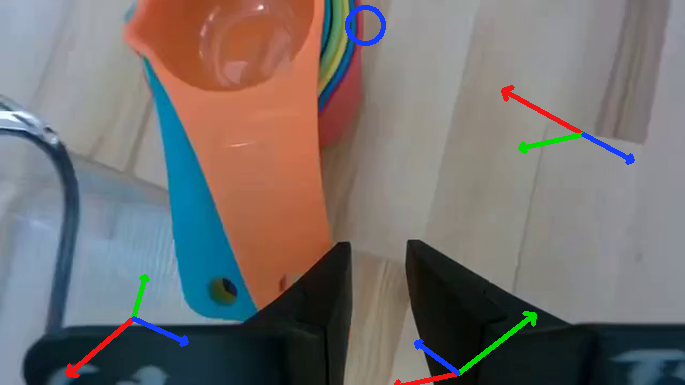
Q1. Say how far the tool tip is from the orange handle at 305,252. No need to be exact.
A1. 23 mm

